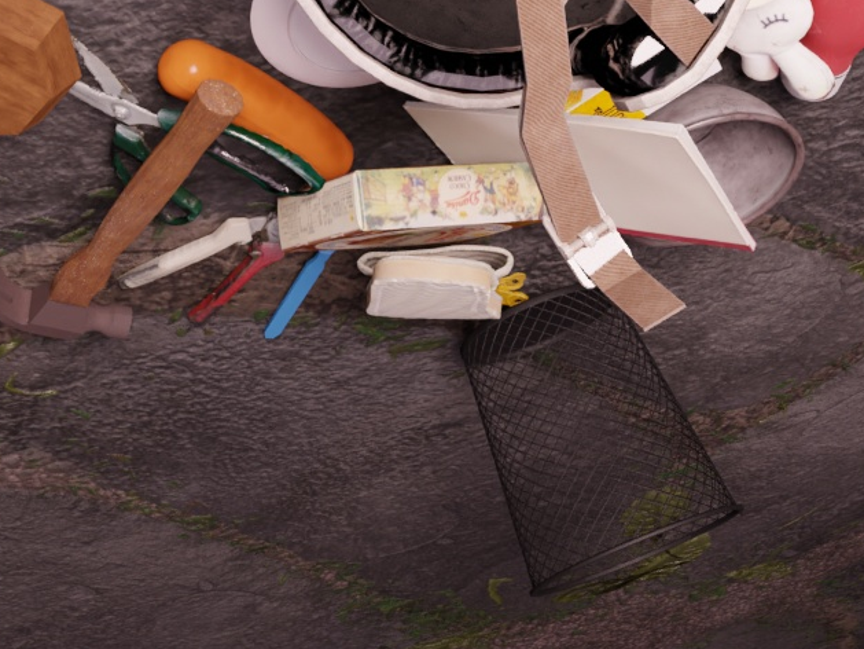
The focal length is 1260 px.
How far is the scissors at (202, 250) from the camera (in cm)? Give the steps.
Edges: (129, 288), (272, 214)
Real size across the view ≈ 12.1 cm
Apparent size = √((272 − 129)² + (288 − 214)²) = 161 px
Distance from the camera = focal length × real size / apparent size = 1260 × 12.1 / 161 = 94.7 cm
